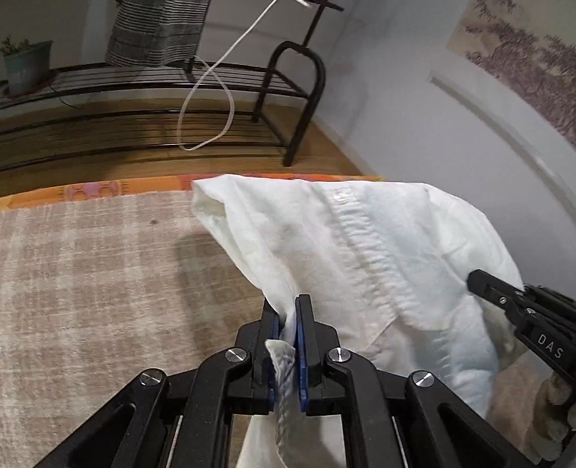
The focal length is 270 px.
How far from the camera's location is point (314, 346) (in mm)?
82

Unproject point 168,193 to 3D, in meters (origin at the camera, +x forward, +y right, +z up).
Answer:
(0.217, -0.103, 0.035)

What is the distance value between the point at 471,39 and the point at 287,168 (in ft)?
2.938

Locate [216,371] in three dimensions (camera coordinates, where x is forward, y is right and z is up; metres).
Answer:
(0.068, -0.020, -0.039)

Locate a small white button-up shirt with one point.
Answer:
(373,263)

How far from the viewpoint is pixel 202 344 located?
0.145 metres

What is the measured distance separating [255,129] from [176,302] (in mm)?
1116

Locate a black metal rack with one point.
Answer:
[297,100]

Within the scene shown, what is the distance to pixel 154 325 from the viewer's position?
0.463 ft

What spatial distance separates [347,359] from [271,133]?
119.3 cm

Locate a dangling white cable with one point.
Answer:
(214, 100)

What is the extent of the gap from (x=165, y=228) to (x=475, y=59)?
41.06 inches

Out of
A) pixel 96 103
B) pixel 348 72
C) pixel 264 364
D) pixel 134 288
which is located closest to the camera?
pixel 264 364

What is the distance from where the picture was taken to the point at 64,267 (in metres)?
0.136

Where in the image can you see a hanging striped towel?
[161,7]

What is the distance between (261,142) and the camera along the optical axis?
3.451 feet

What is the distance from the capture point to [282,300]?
107 mm

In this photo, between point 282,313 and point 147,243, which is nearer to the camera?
point 282,313

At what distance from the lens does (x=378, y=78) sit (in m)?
1.034

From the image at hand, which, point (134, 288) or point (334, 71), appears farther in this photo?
point (334, 71)

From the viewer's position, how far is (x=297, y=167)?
1.068 meters

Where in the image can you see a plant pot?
[26, 65]
